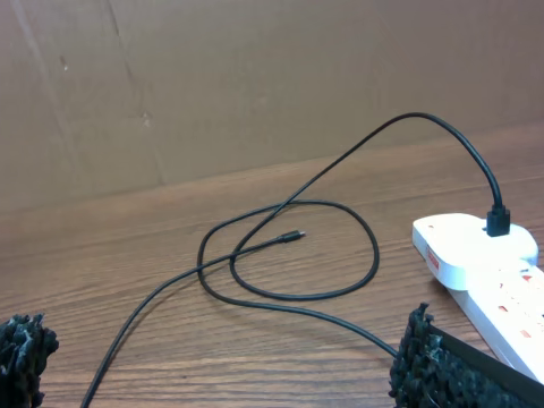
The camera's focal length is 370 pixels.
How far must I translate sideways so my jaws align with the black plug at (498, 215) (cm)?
right: 20.0
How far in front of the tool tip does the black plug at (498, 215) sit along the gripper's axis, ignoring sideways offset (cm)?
16.9
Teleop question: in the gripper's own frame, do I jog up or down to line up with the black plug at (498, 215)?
down
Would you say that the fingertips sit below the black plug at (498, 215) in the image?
yep
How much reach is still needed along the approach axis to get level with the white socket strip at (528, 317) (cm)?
12.0
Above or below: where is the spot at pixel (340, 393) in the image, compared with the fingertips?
below
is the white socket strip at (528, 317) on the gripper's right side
yep
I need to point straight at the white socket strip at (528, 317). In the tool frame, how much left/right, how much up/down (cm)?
right: 20.3; down: 10.1
